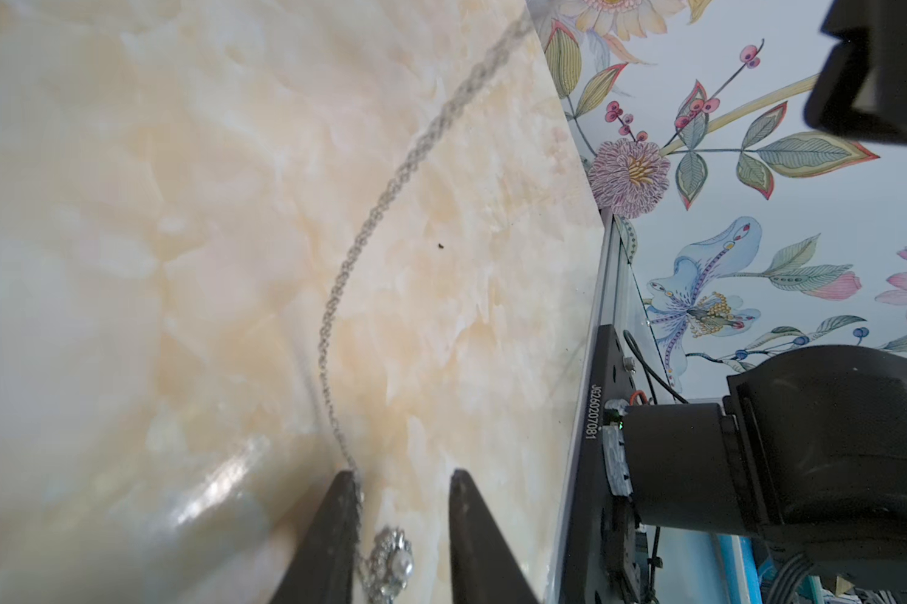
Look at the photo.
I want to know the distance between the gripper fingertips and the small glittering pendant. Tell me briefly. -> Straight-line range from the fingertips to the small glittering pendant: 1.0 inches.
